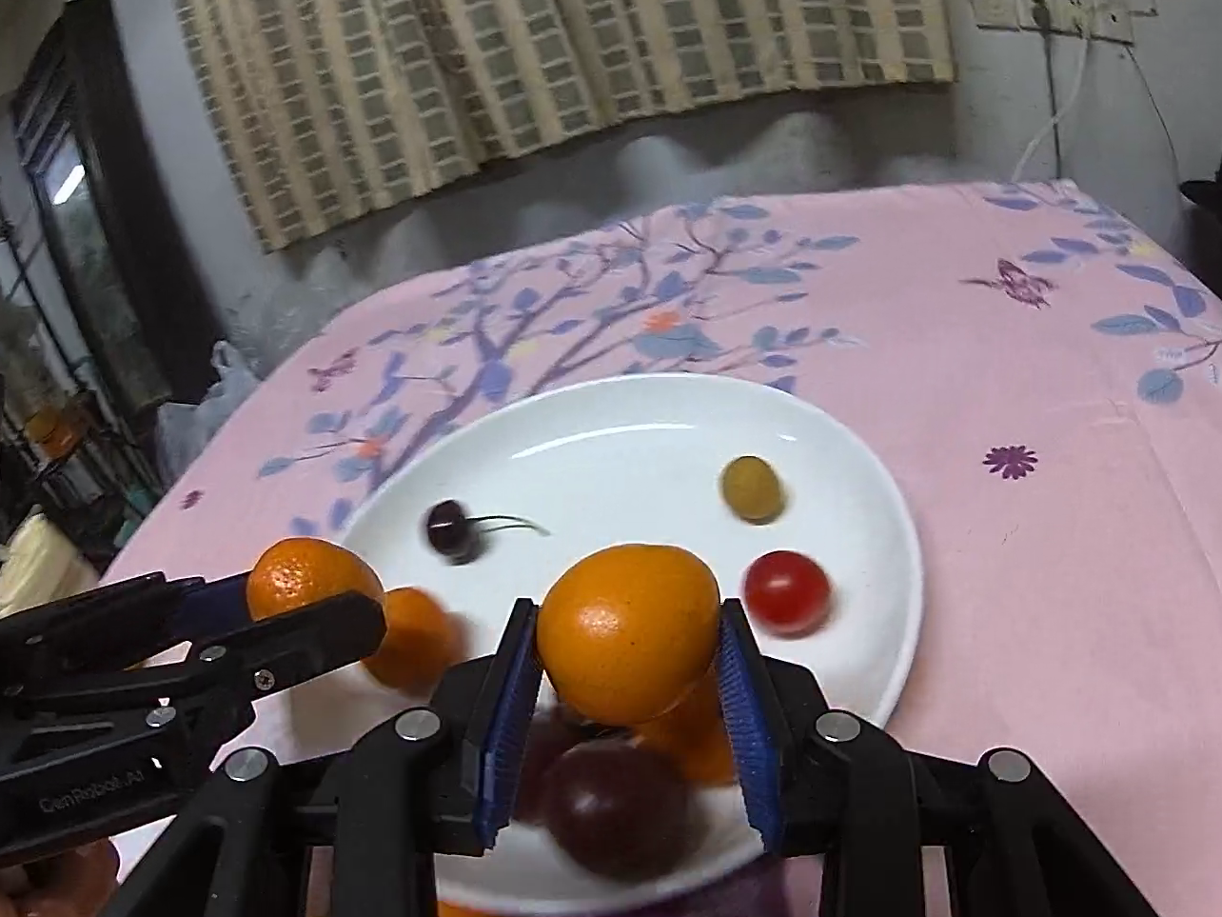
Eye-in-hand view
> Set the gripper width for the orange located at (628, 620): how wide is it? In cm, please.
3.5 cm or so.
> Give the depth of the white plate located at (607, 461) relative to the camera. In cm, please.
Roughly 29.6 cm from the viewpoint.
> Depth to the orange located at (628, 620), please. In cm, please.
Roughly 10.3 cm from the viewpoint.
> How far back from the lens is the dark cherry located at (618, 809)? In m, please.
Its depth is about 0.127 m.
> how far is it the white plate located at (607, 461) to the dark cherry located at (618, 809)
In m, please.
About 0.190 m, straight-line.
